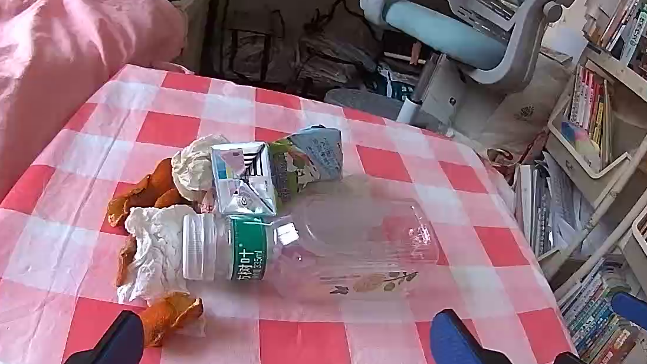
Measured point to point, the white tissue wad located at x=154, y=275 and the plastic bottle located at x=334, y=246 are 0.106 m apart.
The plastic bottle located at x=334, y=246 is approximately 0.065 m in width.
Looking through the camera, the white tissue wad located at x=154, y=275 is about 0.199 m away.
